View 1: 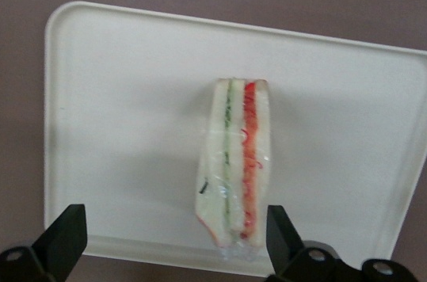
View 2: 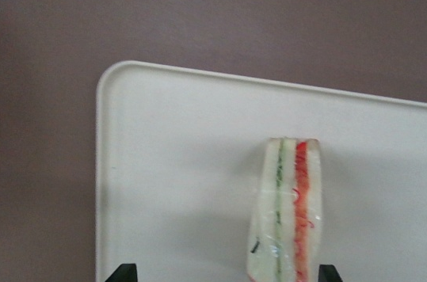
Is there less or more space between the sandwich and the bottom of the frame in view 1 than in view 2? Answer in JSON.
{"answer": "more"}
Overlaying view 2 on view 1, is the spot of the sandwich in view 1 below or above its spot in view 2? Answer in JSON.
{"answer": "above"}
